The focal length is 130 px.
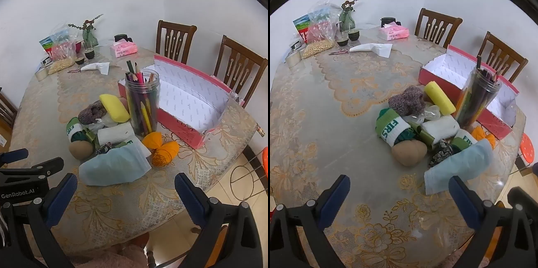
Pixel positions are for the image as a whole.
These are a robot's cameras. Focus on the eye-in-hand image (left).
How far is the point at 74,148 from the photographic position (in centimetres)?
24.0

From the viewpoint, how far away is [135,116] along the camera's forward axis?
0.793 feet

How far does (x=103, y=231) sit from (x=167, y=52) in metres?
1.325

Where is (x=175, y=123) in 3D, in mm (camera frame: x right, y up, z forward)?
(86, 22, 255)

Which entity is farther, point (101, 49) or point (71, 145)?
point (101, 49)

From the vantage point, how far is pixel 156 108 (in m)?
0.233

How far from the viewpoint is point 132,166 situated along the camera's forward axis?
196 millimetres

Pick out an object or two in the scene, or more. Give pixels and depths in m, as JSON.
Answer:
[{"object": "red box", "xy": [186, 128], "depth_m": 0.235}]

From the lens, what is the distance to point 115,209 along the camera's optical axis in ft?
0.647

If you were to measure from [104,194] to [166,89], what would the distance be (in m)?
0.344

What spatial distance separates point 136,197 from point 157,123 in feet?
0.587

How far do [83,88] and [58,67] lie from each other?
1.321ft

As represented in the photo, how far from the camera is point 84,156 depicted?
9.63 inches

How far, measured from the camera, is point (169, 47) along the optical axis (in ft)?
3.145

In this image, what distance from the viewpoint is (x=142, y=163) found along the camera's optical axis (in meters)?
0.194

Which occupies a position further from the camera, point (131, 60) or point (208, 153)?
point (131, 60)

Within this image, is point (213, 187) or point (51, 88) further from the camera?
point (51, 88)

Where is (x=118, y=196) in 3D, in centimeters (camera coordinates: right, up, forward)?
(-2.7, -11.4, 21.1)
